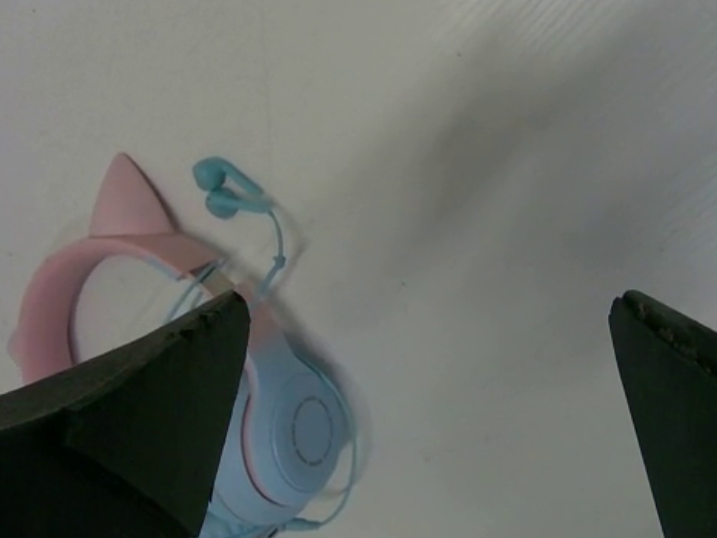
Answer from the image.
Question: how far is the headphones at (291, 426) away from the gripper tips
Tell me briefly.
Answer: Measured from the fingertips, the headphones at (291, 426) are 177mm away.

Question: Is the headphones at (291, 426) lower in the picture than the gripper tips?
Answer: Yes.

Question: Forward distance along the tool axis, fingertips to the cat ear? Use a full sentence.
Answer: In the pointing direction, the distance still to close between the jaws and the cat ear is 141mm.

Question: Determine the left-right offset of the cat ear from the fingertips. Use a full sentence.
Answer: The left-right offset of the cat ear with respect to the end effector is 167mm to the left.

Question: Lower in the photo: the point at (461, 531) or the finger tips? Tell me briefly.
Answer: The point at (461, 531) is lower in the photo.

